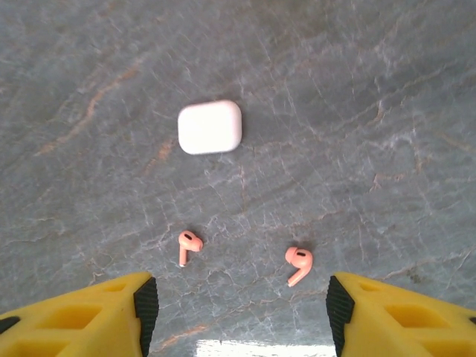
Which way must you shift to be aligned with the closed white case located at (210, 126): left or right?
left
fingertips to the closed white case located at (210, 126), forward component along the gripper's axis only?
17.4 centimeters
